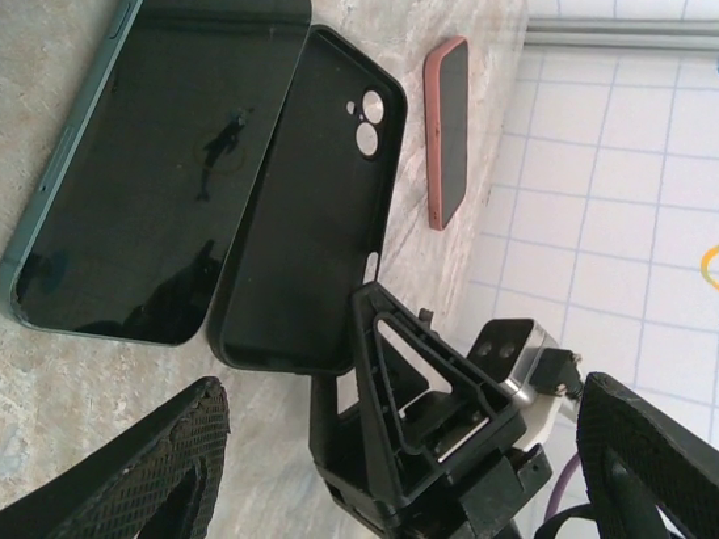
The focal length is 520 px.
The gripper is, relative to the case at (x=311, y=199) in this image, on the right.
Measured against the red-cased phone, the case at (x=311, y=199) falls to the left in the image.
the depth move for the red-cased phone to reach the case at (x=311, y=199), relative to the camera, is closer
